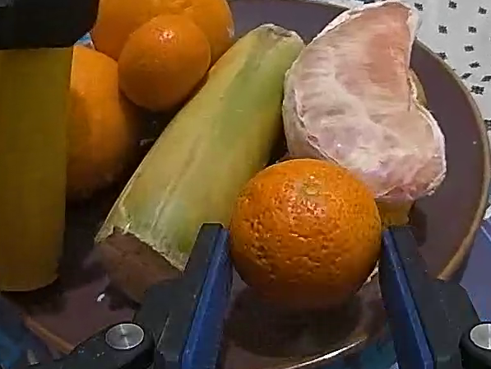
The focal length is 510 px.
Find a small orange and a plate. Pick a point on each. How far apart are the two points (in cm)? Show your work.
Small orange: at (102, 119), depth ≈ 16.0 cm
Plate: at (266, 347), depth ≈ 12.3 cm
Offset in the image plane ≈ 8.2 cm
Depth offset = 16.0 - 12.3 = 3.7 cm
Distance = √(offset in the image plane² + depth offset²) = √(8.2² + 3.7²) = 9.0 cm
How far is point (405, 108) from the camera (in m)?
0.155
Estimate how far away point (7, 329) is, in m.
0.141
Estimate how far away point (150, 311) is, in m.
0.085
